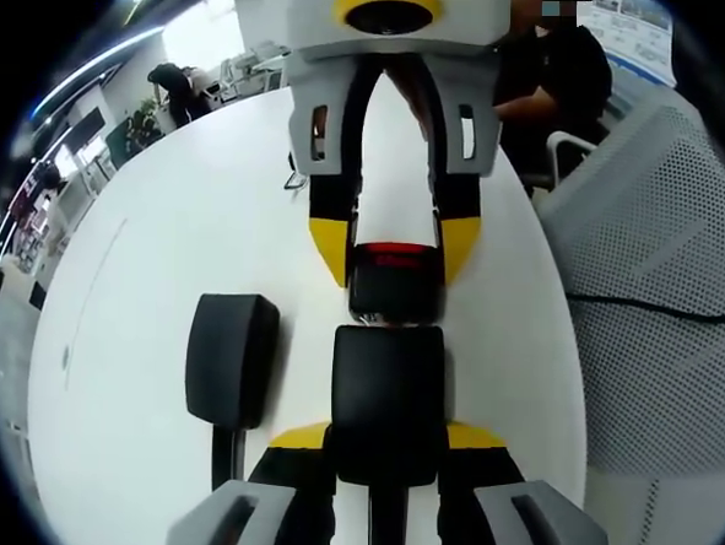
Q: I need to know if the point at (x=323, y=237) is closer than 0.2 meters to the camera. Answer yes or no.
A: yes
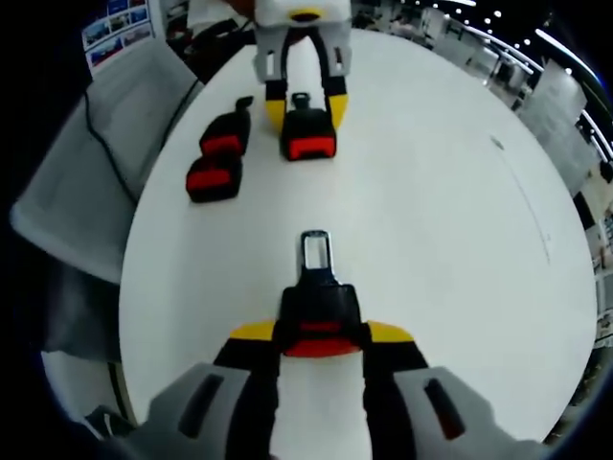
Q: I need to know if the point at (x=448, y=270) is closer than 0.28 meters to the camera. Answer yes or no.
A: yes
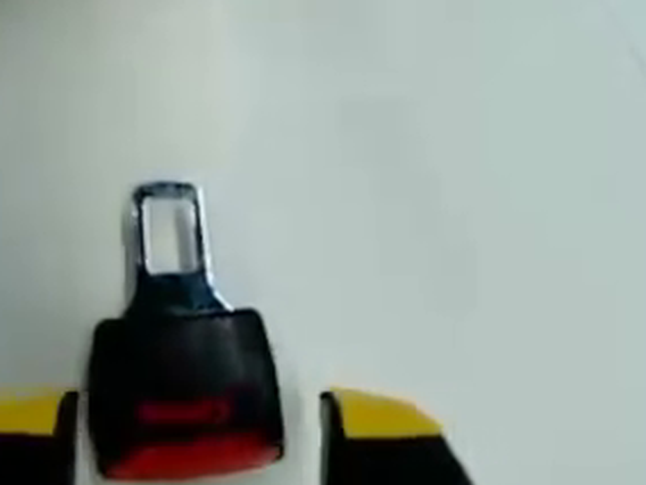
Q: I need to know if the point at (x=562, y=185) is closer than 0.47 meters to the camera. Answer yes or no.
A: yes
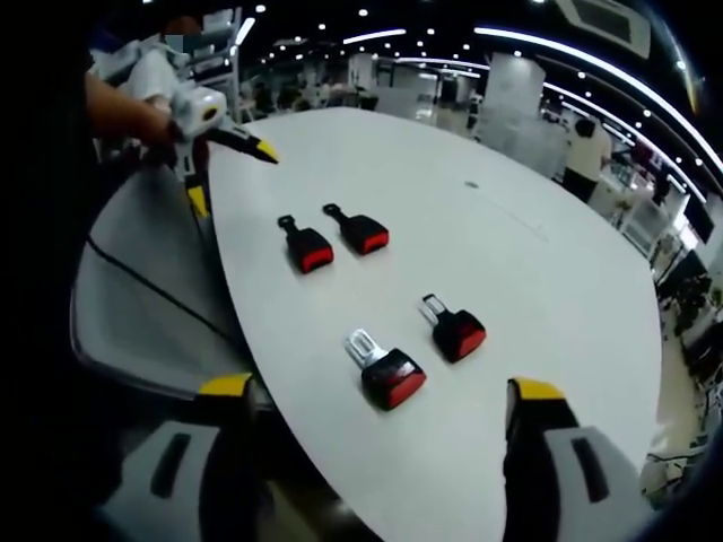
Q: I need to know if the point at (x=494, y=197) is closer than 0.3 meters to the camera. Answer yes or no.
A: no
